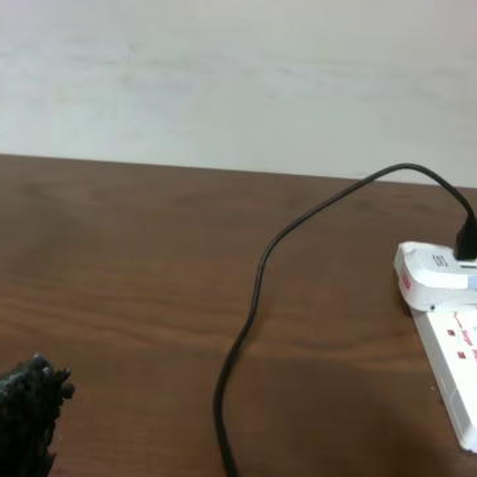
Where does the power strip sit, left or right, with respect to the gripper?
right

Tell me how much farther the gripper must advance to line up with the power strip. [m] Roughly is fine. Just the number.
0.19

